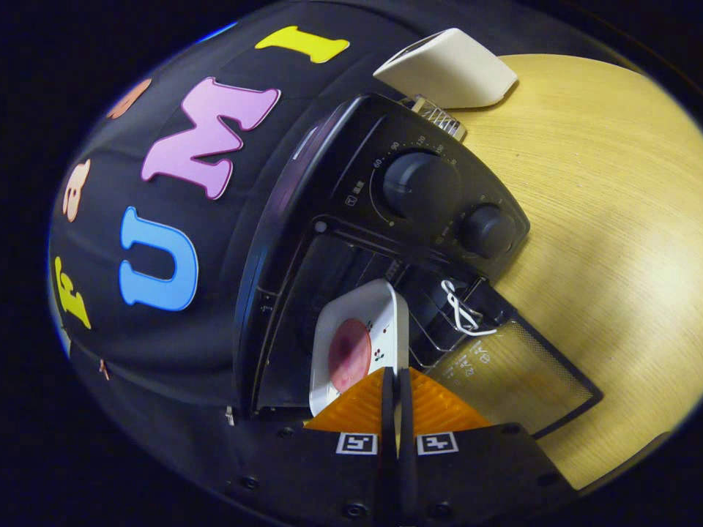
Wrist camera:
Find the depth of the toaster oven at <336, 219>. approximately 10.8 centimetres
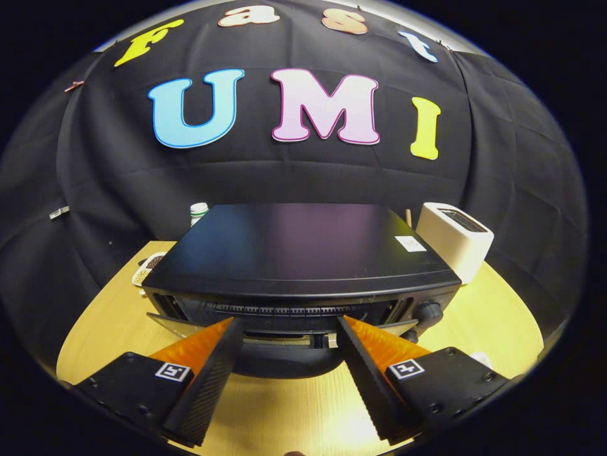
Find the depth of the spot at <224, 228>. approximately 25.6 centimetres
